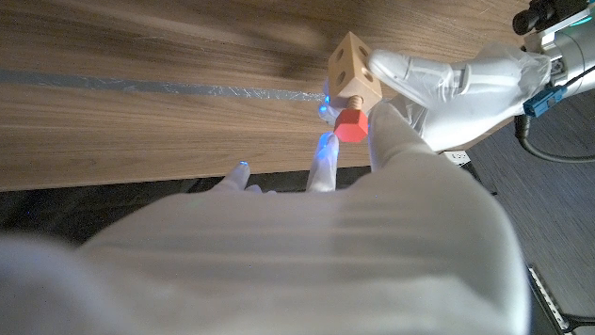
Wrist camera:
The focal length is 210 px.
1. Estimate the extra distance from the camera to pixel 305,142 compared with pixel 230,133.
Roughly 95 mm
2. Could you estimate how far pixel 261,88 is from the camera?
Roughly 344 mm
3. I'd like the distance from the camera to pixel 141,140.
Roughly 369 mm
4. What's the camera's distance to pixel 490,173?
Roughly 1645 mm
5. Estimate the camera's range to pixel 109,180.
Roughly 435 mm
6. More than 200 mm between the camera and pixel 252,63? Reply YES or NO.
YES
